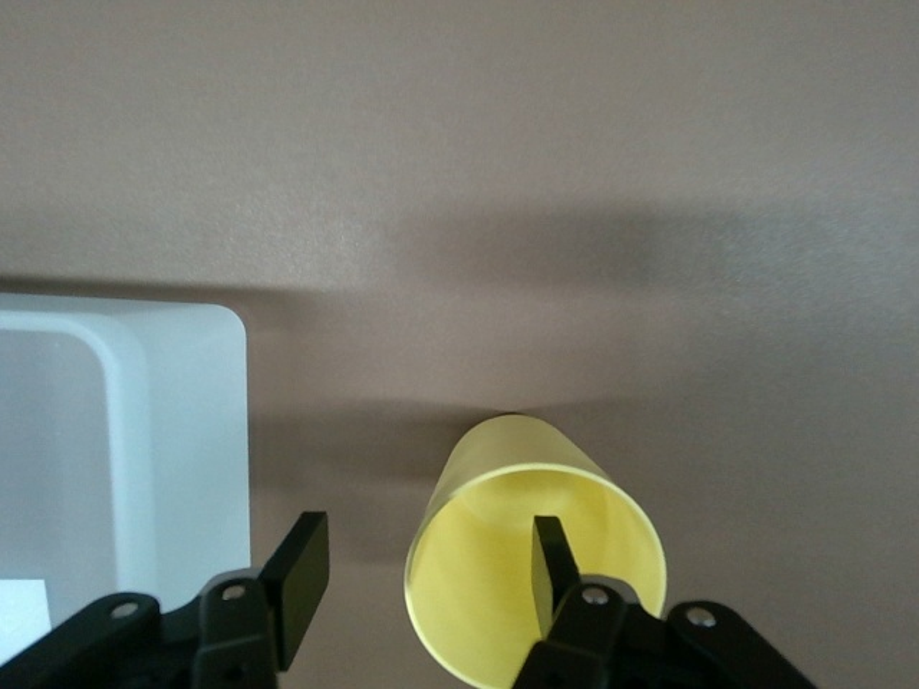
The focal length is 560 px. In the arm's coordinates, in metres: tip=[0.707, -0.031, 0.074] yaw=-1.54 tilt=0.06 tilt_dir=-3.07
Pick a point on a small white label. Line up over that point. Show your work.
Small white label: pixel (23, 596)
Where the gripper would land: (430, 550)
Error right in the picture ~ -0.192 m
Error up in the picture ~ -0.058 m
Picture right, in the arm's axes = (cos(yaw), sin(yaw)) = (cos(-1.54), sin(-1.54)) = (0.031, -1.000)
Picture up, in the arm's axes = (-sin(yaw), cos(yaw)) = (1.000, 0.031)
Move = error right * picture right + error up * picture up = -0.192 * (0.031, -1.000) + (-0.058) * (1.000, 0.031) = (-0.064, 0.190) m
New position = tip + move = (0.707, -0.031) + (-0.064, 0.190) = (0.643, 0.159) m
Distance to move = sqrt((-0.064)**2 + 0.190**2) = 0.200 m
Already lined up (within 0.02 m)? 0.200 >= 0.02, so no
